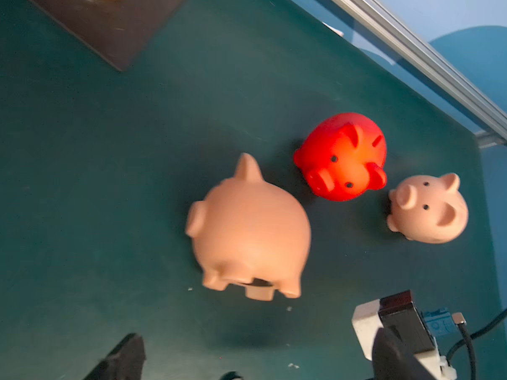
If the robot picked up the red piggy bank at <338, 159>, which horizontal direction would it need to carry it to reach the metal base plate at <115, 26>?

left

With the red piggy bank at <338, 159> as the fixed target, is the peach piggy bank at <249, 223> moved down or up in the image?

up

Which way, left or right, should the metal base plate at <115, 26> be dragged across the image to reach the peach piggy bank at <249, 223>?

right

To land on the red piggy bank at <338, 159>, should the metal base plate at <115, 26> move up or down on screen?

down

